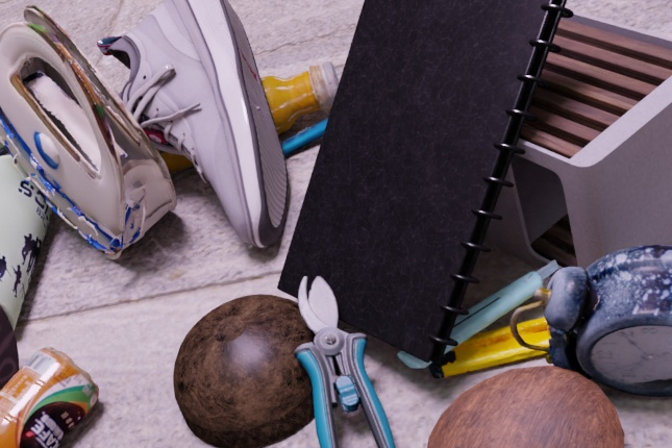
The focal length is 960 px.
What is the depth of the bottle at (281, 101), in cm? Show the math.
Edges: (162, 156), (337, 74)
Real size parallel to the image plane ≈ 17.6 cm
Size in pixels = √((337 − 162)² + (156 − 74)²) = 193 px
Depth = focal length × real size ÷ size in pixels = 960 × 17.6 ÷ 193 = 87.5 cm
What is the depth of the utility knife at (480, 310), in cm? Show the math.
Edges: (404, 363), (559, 268)
Real size parallel to the image plane ≈ 11.7 cm
Size in pixels = √((559 − 404)² + (363 − 268)²) = 182 px
Depth = focal length × real size ÷ size in pixels = 960 × 11.7 ÷ 182 = 61.7 cm
